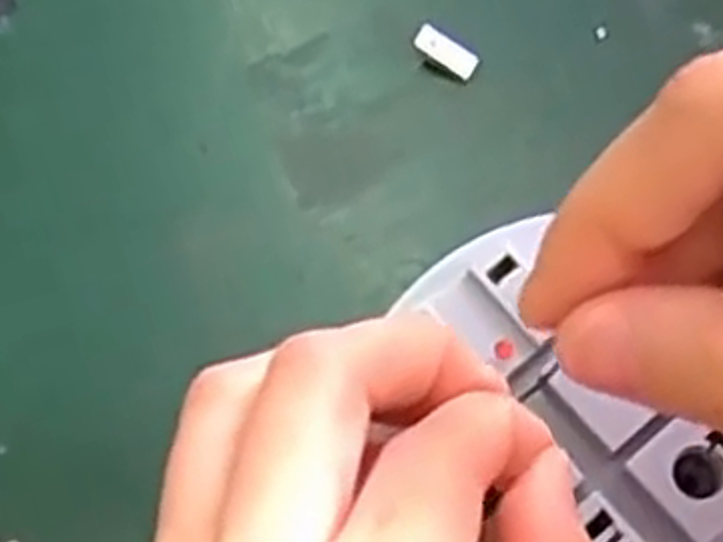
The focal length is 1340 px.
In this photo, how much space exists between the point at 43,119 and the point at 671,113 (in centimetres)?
17.1

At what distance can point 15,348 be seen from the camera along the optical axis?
0.944ft

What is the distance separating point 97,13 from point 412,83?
74mm

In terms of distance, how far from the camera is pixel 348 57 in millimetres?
300

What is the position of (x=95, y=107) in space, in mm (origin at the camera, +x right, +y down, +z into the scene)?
(-60, -37, 303)

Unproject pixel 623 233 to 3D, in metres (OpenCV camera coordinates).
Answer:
(0.036, -0.005, 0.182)

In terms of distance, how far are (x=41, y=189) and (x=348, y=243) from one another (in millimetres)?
69

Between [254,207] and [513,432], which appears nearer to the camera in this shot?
[513,432]

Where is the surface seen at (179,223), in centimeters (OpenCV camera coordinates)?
(-4.0, -1.0, 29.8)

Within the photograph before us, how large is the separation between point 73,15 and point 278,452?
0.148m

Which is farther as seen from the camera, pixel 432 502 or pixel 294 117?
pixel 294 117

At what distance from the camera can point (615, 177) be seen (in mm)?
180

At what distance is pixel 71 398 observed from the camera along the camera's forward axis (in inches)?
11.25

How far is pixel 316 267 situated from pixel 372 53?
0.050 m

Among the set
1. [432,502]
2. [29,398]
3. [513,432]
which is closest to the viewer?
[432,502]

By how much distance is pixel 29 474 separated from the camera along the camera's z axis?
27.9cm

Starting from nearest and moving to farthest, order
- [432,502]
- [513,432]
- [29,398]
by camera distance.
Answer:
1. [432,502]
2. [513,432]
3. [29,398]

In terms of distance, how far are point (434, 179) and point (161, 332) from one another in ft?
0.225

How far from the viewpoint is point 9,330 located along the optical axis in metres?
0.289

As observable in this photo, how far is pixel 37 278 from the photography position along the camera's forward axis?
293mm

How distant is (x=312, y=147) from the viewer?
29.9 centimetres

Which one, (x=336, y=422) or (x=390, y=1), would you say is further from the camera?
(x=390, y=1)

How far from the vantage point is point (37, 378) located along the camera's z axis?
28.6 cm
